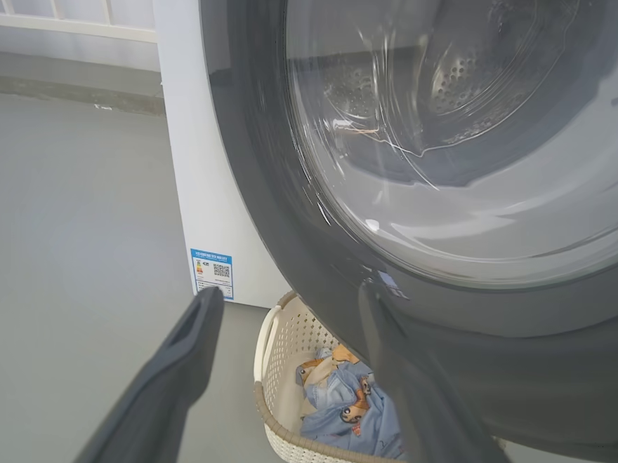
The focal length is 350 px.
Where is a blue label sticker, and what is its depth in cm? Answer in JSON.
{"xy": [213, 273], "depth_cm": 55.3}
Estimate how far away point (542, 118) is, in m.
0.364
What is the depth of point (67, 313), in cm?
55.6
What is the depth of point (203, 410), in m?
0.475
